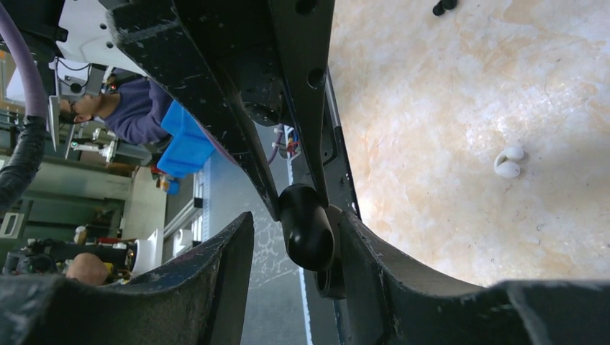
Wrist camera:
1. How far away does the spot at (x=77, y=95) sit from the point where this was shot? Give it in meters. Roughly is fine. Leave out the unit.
0.77
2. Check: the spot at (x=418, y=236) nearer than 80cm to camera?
Yes
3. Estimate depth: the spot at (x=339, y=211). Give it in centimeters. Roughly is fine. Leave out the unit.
18
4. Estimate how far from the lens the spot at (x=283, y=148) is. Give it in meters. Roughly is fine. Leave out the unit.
0.57
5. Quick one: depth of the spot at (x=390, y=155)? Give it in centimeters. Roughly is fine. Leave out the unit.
38
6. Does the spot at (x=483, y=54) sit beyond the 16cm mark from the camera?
Yes
